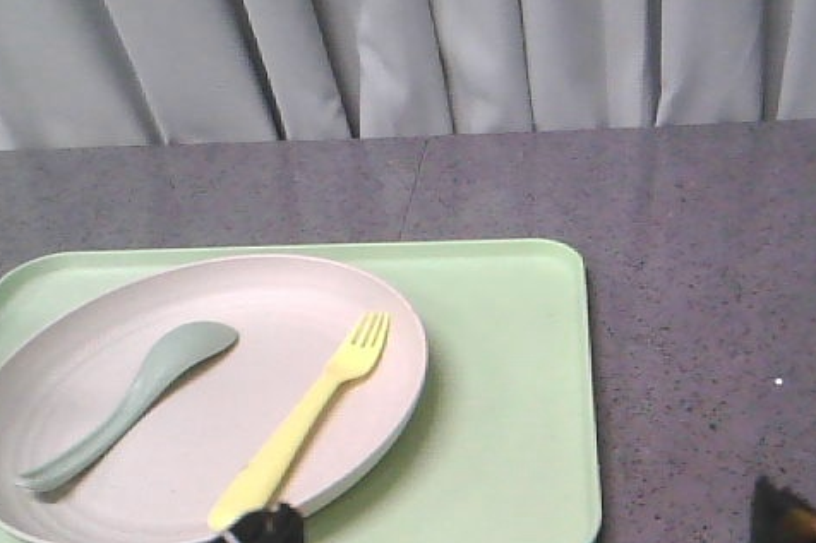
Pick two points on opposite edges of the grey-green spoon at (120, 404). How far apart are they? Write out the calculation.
Actual span ≈ 13.3 cm
Edge pixels: (25, 487), (216, 323)
Apparent span = √((216 - 25)² + (487 - 323)²) = 252 px
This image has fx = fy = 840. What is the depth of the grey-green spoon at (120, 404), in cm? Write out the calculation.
Depth = focal length × actual span / apparent span = 840 × 13.3 / 252 = 44.3 cm
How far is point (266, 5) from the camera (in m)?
0.669
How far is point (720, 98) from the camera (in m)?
0.696
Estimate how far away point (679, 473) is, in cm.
39.8
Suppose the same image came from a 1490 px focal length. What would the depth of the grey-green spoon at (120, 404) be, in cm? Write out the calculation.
Depth = focal length × actual span / apparent span = 1490 × 13.3 / 252 = 78.6 cm
